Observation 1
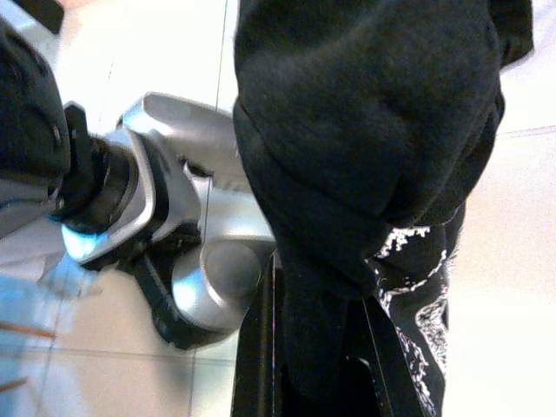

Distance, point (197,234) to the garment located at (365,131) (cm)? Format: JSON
{"answer_cm": 30.8}
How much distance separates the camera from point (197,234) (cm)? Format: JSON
{"answer_cm": 34.7}
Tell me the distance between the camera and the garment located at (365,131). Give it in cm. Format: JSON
{"answer_cm": 5.7}
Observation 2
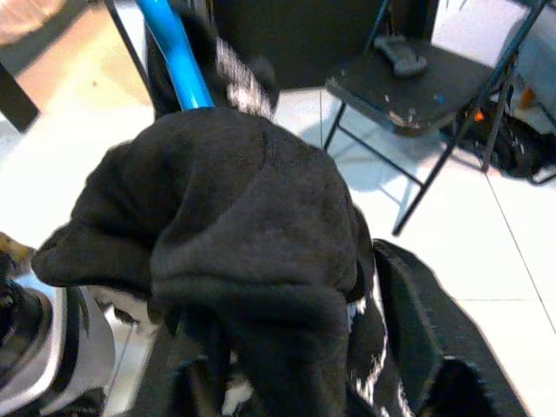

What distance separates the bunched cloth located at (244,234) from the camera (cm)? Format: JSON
{"answer_cm": 7.0}
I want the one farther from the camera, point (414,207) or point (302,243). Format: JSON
{"answer": "point (414,207)"}
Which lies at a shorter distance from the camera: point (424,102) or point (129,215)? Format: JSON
{"answer": "point (129,215)"}
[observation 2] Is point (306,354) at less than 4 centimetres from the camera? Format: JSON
{"answer": false}
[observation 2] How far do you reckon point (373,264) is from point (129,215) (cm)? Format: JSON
{"answer_cm": 6.8}
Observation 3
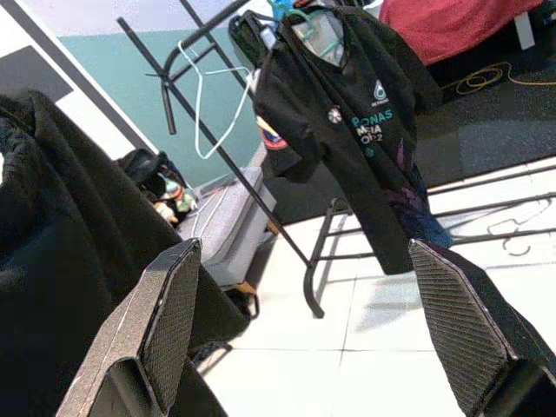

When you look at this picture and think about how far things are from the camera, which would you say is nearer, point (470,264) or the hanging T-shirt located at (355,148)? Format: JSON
{"answer": "point (470,264)"}
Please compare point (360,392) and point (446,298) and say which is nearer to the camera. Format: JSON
{"answer": "point (446,298)"}
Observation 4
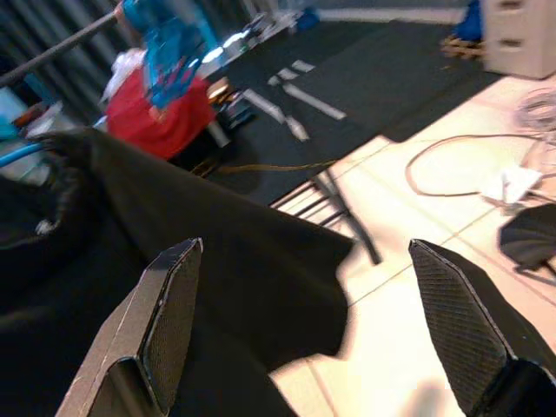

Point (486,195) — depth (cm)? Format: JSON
{"answer_cm": 97.4}
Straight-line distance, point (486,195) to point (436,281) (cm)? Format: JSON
{"answer_cm": 103.0}
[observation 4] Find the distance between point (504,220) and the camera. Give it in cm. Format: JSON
{"answer_cm": 92.0}
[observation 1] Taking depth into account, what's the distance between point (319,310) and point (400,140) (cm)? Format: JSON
{"answer_cm": 3.2}
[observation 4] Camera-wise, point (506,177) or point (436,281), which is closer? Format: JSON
{"answer": "point (436,281)"}
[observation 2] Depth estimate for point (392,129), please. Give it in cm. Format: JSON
{"answer_cm": 79.2}
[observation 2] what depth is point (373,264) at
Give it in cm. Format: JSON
{"answer_cm": 9.5}
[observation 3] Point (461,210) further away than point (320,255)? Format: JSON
{"answer": false}
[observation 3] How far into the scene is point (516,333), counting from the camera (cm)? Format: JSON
{"answer_cm": 7.0}
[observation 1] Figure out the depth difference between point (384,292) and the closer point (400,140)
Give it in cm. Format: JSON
{"answer_cm": 6.6}
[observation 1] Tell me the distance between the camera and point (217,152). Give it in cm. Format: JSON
{"answer_cm": 41.8}
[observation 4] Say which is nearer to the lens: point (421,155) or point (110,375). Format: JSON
{"answer": "point (110,375)"}
